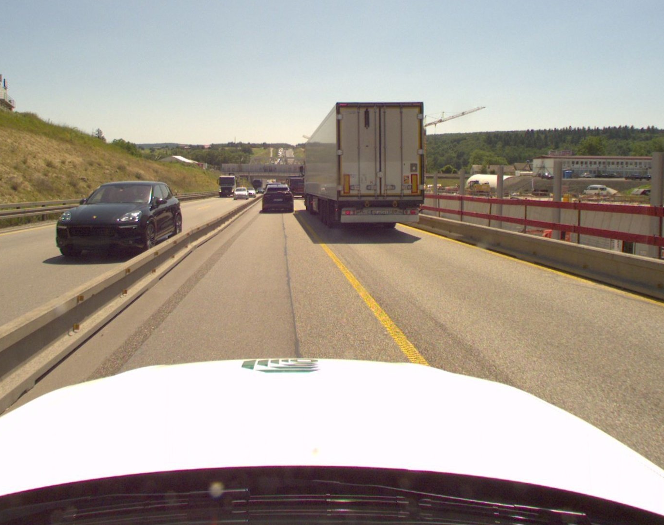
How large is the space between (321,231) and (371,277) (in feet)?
25.6

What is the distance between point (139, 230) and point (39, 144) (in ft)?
116

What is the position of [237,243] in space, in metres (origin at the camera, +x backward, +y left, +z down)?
(-12.35, 2.55, -0.49)

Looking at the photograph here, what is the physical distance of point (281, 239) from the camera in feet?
43.1

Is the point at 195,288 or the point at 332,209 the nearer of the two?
the point at 195,288

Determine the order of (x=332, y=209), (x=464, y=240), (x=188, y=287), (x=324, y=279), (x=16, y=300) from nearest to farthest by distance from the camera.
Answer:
1. (x=16, y=300)
2. (x=188, y=287)
3. (x=324, y=279)
4. (x=464, y=240)
5. (x=332, y=209)

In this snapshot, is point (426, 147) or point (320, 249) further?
point (426, 147)

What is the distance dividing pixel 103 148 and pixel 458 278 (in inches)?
2316

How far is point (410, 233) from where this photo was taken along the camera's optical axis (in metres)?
14.9

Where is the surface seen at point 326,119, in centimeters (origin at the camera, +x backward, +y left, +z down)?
(-1582, 19, -489)

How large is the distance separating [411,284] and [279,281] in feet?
6.63

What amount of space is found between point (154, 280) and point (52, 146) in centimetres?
4120

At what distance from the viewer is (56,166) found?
3425 centimetres

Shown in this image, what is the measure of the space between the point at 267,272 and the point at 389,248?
4.14 meters

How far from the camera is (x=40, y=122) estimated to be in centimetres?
4344

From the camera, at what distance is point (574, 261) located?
871cm

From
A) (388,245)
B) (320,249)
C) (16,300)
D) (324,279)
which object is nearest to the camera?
(16,300)

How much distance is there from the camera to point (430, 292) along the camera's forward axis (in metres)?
7.01

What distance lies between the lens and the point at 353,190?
1364cm

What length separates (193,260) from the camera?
9453mm

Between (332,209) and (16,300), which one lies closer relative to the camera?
(16,300)

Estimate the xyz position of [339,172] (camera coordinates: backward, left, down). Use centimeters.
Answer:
(-1348, -18, -256)

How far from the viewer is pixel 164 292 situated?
652cm
